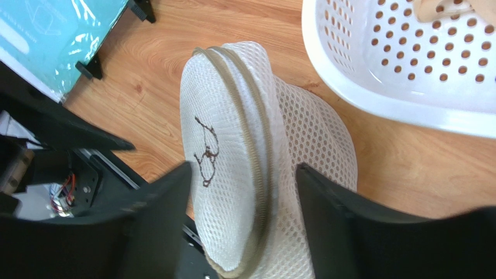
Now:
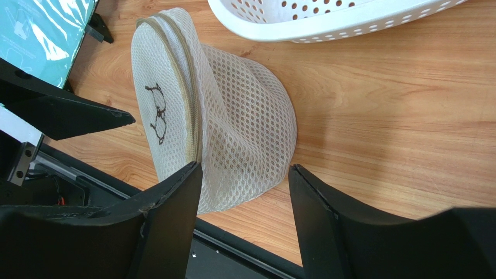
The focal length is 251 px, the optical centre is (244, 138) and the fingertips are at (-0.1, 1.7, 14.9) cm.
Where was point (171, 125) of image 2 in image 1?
[221, 175]
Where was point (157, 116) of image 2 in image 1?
[205, 155]
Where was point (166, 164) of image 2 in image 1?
[208, 213]
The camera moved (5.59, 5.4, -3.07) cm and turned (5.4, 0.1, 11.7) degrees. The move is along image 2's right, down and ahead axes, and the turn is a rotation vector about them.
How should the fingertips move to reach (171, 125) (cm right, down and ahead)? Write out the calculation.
Same point in image 1: (221, 175)
Lens distortion: small
Without the rotation = (221, 175) rotated by (-5.4, -0.1, -11.7) degrees = (231, 203)
Disparity in y = 203 - 125 = 78 px
Pixels from centre = 203 - 138 = 65 px
Depth = (focal length * move down - pixels from centre * move ahead) / disparity = (251 * 5.4 - 65 * (-3.07)) / 78 = (1355.4 - (-199.55)) / 78 = 1554.95 / 78 = 19.9 cm
Right of the camera = (x - centre x) * depth / focal length = (171 - 244) * 19.9 / 251 = -5.8 cm
Down from the camera = (y - centre y) * depth / focal length = (125 - 138) * 19.9 / 251 = -1.0 cm
Offset = (right, down, depth) - fingertips = (-5.8, -1.0, 19.9) - (-0.1, 1.7, 14.9) = (-5.7, -2.7, 5.0) cm
Would the fingertips close on that exact spot? no
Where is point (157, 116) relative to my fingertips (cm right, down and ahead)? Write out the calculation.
Same point in image 1: (205, 155)
Lens distortion: small
Without the rotation = (205, 155) rotated by (-5.4, -0.1, -11.7) degrees = (211, 187)
Disparity in y = 187 - 116 = 71 px
Pixels from centre = 187 - 138 = 49 px
Depth = (focal length * move down - pixels from centre * move ahead) / disparity = (251 * 5.4 - 49 * (-3.07)) / 71 = (1355.4 - (-150.43)) / 71 = 1505.83 / 71 = 21.2 cm
Right of the camera = (x - centre x) * depth / focal length = (157 - 244) * 21.2 / 251 = -7.3 cm
Down from the camera = (y - centre y) * depth / focal length = (116 - 138) * 21.2 / 251 = -1.9 cm
Offset = (right, down, depth) - fingertips = (-7.3, -1.9, 21.2) - (-0.1, 1.7, 14.9) = (-7.2, -3.6, 6.3) cm
Would the fingertips close on that exact spot? no
